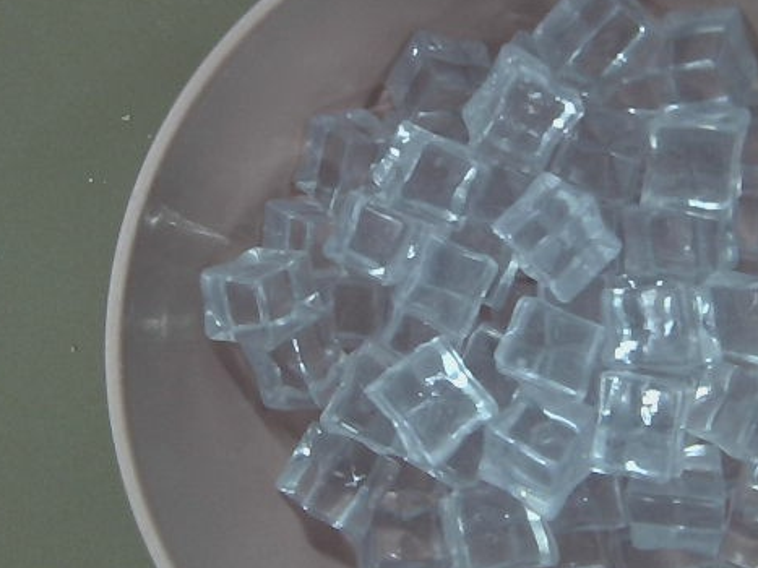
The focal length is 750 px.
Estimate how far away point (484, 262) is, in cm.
19.5
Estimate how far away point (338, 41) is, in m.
0.189
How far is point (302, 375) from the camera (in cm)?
20.4
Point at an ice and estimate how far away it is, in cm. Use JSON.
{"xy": [562, 245], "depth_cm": 19.5}
